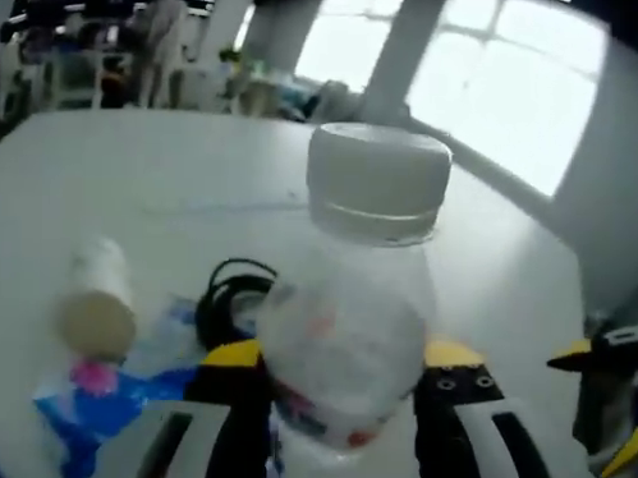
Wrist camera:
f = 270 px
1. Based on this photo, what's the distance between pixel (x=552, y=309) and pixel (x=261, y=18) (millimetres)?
6439 millimetres
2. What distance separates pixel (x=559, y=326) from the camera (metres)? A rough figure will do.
0.39 metres
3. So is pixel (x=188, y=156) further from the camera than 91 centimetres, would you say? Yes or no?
No
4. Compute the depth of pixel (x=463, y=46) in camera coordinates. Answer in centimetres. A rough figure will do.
182 centimetres
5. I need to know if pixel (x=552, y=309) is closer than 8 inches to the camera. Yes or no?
No
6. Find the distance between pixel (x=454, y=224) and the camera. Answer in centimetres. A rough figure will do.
66 centimetres
